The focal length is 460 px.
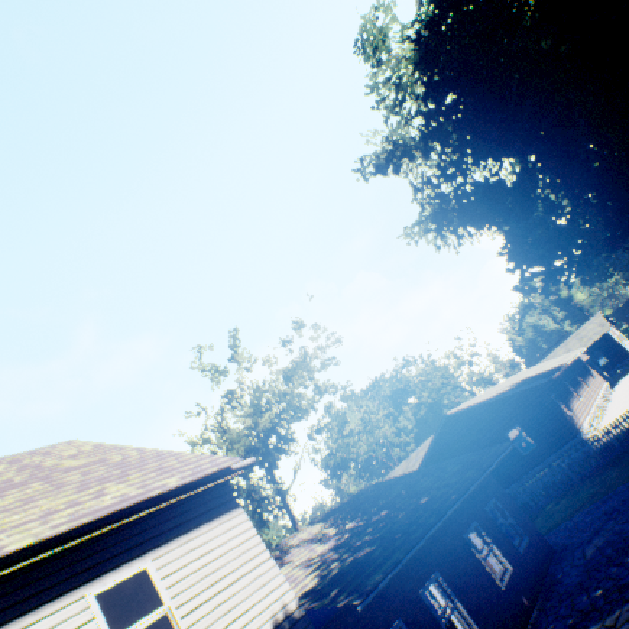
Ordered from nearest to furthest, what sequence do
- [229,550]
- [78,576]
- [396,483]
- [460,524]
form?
[78,576] < [229,550] < [460,524] < [396,483]

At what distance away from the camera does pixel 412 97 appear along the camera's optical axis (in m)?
32.2

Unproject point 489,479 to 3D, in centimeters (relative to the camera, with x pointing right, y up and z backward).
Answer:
(624, -582, -1574)

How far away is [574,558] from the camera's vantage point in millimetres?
12953

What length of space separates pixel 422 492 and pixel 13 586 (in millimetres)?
10543

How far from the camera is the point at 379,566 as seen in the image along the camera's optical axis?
29.4ft

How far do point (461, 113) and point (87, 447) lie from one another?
24.7 metres

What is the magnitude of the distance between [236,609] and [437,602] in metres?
12.5

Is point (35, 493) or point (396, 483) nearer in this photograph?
point (35, 493)

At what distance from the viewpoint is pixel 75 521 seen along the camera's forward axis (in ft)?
24.4

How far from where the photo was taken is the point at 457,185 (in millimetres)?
28269

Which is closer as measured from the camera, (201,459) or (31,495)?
(31,495)

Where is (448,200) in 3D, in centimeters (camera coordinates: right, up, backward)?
(918, 767, -3054)

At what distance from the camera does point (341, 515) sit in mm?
15565

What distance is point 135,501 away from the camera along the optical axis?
26.4 feet

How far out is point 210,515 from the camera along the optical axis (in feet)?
29.1

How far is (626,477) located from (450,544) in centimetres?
866

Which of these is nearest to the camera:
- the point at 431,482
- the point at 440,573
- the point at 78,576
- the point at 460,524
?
the point at 78,576

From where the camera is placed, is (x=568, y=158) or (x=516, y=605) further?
(x=568, y=158)

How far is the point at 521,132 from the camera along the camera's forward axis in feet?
87.8

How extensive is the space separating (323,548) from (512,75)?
23.4 metres

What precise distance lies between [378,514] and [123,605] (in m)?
6.93

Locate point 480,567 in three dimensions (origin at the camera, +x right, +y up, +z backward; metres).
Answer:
(4.55, -6.86, -12.07)
